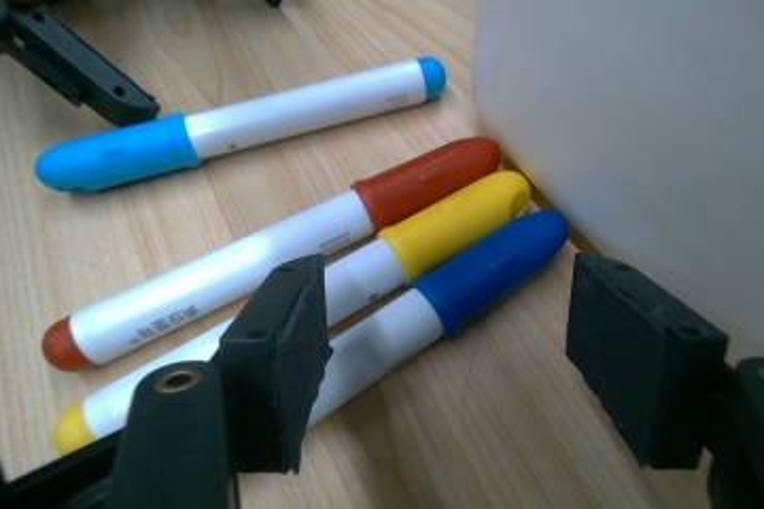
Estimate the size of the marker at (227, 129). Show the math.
Actual span: about 13.3 cm
Edges: (39, 176), (443, 77)
Apparent span = sqrt((443 - 39)^2 + (176 - 77)^2) = 416 px
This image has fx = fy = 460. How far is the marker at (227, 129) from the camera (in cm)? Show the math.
Depth = focal length * actual span / apparent span = 460 * 13.3 / 416 = 14.7 cm
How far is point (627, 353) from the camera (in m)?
0.075
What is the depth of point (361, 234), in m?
0.132
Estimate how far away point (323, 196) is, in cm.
15.2
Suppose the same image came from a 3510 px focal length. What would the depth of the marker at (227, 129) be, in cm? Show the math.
Depth = focal length * actual span / apparent span = 3510 * 13.3 / 416 = 112.2 cm
